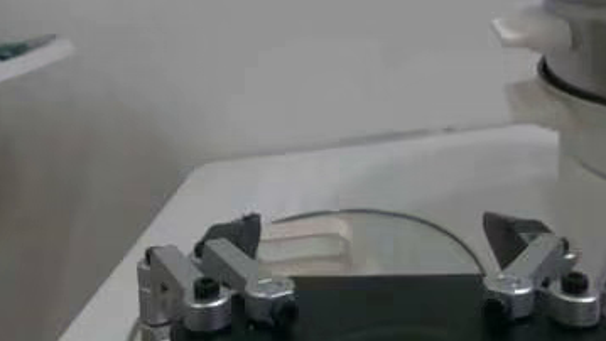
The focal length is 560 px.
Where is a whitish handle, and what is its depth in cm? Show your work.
Position in the image: (532, 31)
Opposite edges: (495, 30), (569, 30)
Span in the image = 569 − 495 = 74 px
Real span ≈ 5.2 cm
Depth = focal length × real span / span in the image = 560 × 5.2 / 74 = 39.4 cm
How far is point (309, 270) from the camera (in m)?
0.427
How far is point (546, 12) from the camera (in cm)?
40.3
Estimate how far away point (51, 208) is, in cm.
83.8
